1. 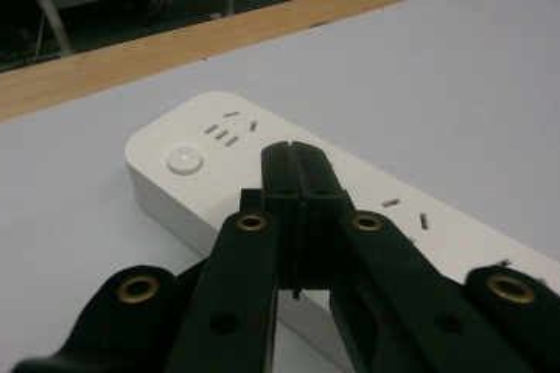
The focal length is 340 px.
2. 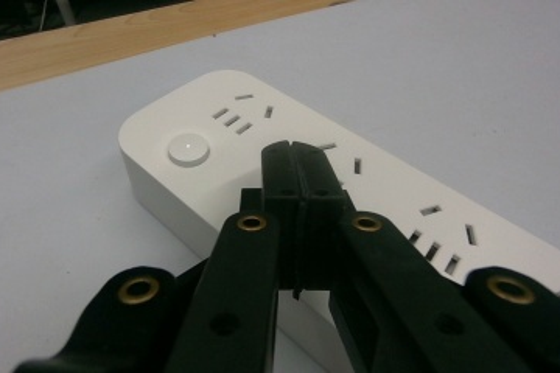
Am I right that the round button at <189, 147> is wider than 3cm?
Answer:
no
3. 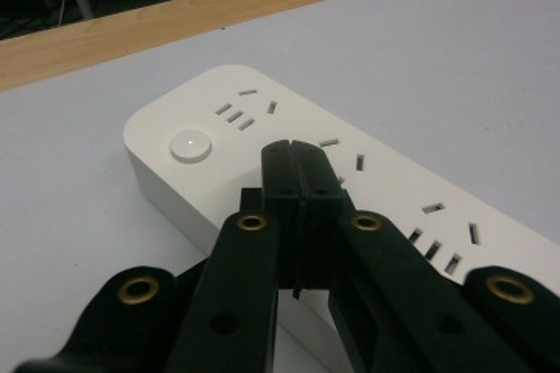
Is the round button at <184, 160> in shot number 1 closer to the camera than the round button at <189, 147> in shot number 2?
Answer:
no
